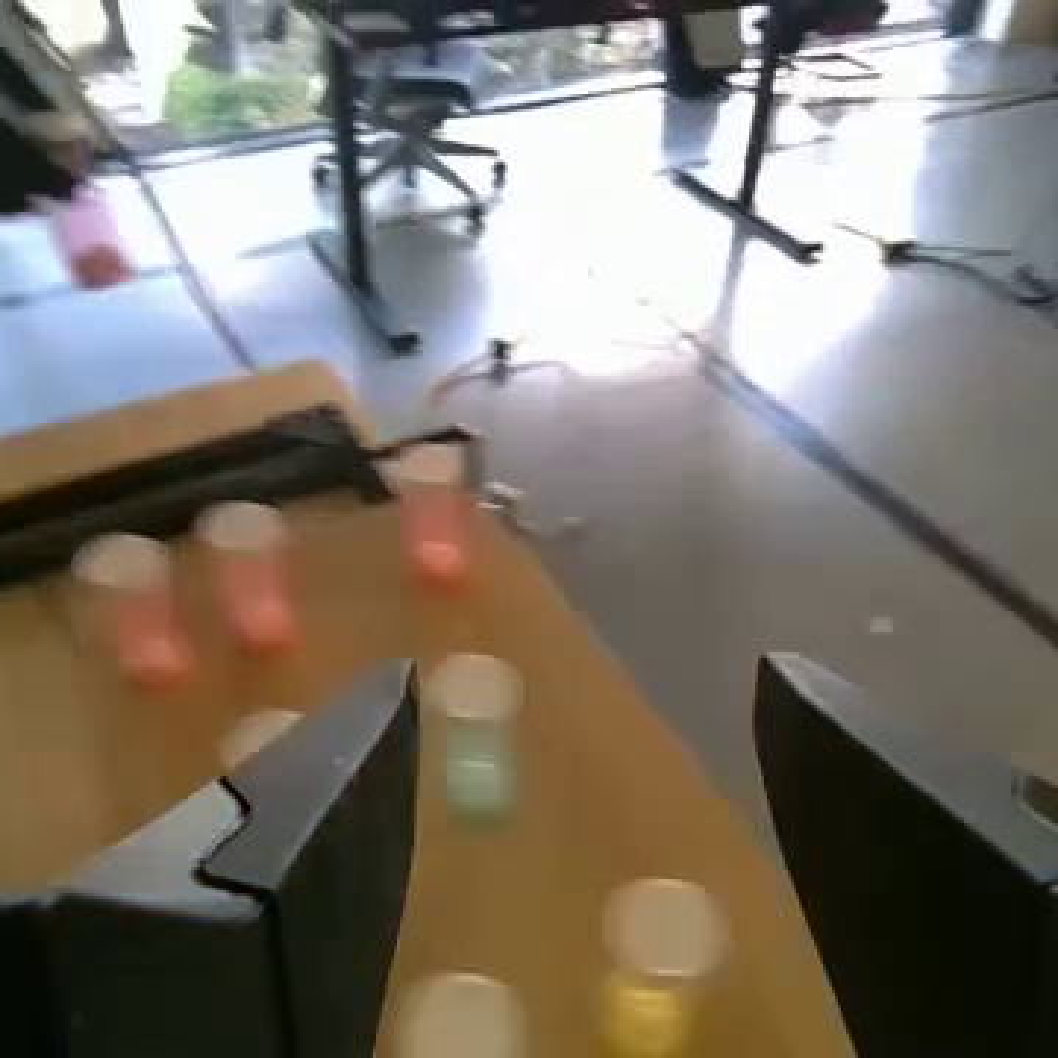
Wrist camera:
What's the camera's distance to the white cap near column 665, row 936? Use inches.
Roughly 9.4 inches.
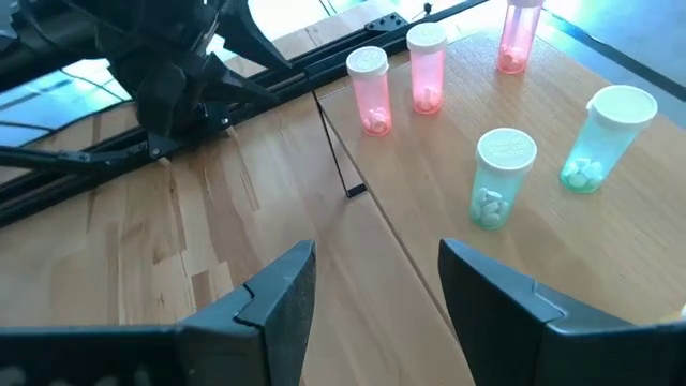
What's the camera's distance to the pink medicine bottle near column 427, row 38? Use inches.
Roughly 8.9 inches.
